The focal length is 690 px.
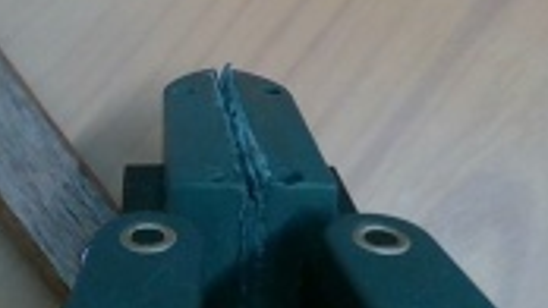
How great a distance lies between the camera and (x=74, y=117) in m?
0.111

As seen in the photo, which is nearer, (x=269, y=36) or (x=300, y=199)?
(x=300, y=199)

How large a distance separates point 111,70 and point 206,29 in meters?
0.020

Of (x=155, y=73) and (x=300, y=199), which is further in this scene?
(x=155, y=73)

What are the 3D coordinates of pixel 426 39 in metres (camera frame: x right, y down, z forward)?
(0.030, -0.023, 0.141)

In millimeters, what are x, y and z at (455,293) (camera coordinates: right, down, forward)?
(16, 13, 67)

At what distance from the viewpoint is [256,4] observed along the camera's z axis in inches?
5.15

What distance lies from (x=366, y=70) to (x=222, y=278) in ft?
0.217

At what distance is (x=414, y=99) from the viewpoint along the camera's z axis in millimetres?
135

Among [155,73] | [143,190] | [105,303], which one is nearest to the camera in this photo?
[105,303]

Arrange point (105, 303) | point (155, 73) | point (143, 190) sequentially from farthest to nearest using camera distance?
1. point (155, 73)
2. point (143, 190)
3. point (105, 303)

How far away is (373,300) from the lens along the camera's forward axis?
2.58 inches

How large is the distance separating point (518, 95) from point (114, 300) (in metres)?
0.105

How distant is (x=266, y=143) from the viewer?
8.4cm

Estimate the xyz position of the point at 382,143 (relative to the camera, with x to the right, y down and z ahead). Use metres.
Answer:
(0.019, -0.002, 0.129)

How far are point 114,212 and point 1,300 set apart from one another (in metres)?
0.022

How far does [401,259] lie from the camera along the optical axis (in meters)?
0.072

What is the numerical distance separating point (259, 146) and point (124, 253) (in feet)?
0.076

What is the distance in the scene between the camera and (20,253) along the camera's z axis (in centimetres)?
10.1

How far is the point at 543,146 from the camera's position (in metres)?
0.141

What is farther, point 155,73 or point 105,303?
point 155,73

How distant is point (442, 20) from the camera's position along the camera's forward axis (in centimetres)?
14.4
